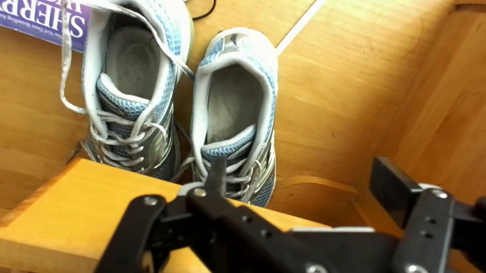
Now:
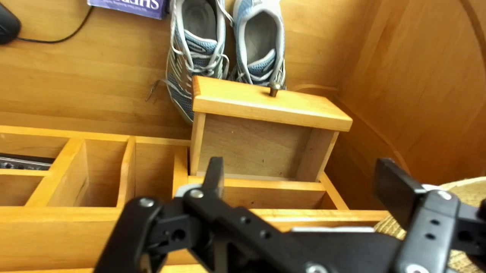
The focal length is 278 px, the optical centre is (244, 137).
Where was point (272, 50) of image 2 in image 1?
[251, 126]
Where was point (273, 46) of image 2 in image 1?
[254, 120]
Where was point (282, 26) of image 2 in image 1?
[272, 91]
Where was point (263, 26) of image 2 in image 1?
[246, 87]
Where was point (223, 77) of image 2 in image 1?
[160, 159]
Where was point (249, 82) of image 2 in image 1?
[201, 172]
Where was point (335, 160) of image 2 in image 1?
out of view
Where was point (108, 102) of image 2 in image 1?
[7, 158]
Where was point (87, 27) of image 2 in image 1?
out of view
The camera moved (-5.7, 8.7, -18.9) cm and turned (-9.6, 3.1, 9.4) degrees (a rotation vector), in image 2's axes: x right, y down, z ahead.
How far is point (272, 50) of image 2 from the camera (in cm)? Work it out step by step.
In image 1: (251, 126)
Lens distortion: small
Without the rotation = (251, 126) rotated by (9.6, -3.1, -9.4) degrees = (230, 79)
Disparity in x = 230 - 272 = -42 px
Pixels from centre = 230 - 244 = -14 px
Depth = (focal length * move right - pixels from centre * move ahead) / disparity = (278 * (-5.7) - (-14) * (-18.9)) / (-42) = (-1584.6 - 264.6) / (-42) = -1849.2 / (-42) = 44.0 cm
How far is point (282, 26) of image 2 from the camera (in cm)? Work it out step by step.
In image 1: (272, 91)
Lens distortion: small
Without the rotation = (272, 91) rotated by (9.6, -3.1, -9.4) degrees = (246, 39)
Disparity in x = 246 - 282 = -36 px
Pixels from centre = 246 - 244 = 2 px
Depth = (focal length * move right - pixels from centre * move ahead) / disparity = (278 * (-5.7) - 2 * (-18.9)) / (-36) = (-1584.6 - (-37.8)) / (-36) = -1546.8 / (-36) = 43.0 cm
